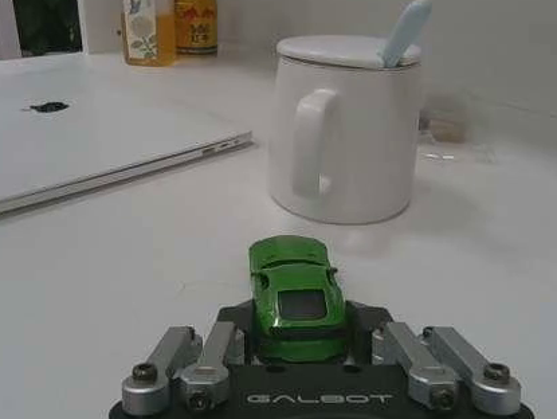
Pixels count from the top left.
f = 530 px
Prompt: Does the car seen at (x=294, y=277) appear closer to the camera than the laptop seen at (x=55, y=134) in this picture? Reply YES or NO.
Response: YES

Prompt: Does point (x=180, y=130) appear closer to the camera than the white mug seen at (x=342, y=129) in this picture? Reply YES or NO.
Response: NO

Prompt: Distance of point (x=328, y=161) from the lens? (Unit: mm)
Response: Looks like 287 millimetres.

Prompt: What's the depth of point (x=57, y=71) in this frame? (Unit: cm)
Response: 58.1 centimetres from the camera.

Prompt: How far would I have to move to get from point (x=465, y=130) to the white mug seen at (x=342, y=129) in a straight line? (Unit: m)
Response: My estimate is 0.213 metres.

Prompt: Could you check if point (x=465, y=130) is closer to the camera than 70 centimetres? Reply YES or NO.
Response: YES

